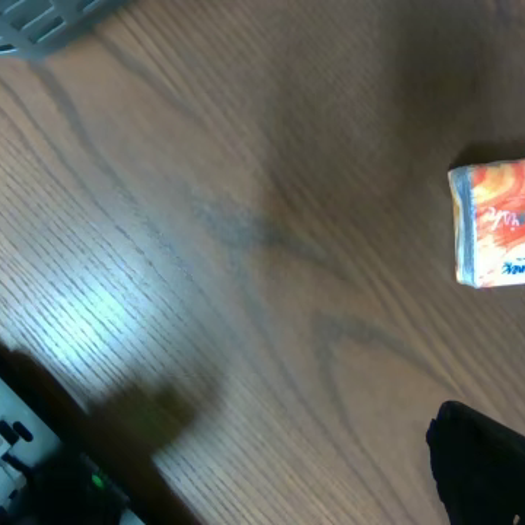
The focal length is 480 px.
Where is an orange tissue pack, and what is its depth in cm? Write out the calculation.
Pixel: (503, 191)
Endpoints: (500, 164), (510, 283)
Apparent size = sqrt((510 - 500)^2 + (283 - 164)^2) = 119 px
True size: about 7.0 cm
Depth = focal length * true size / apparent size = 480 * 7.0 / 119 = 28.2 cm
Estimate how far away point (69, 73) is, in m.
0.308
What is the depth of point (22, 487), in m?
0.290
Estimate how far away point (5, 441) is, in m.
0.292
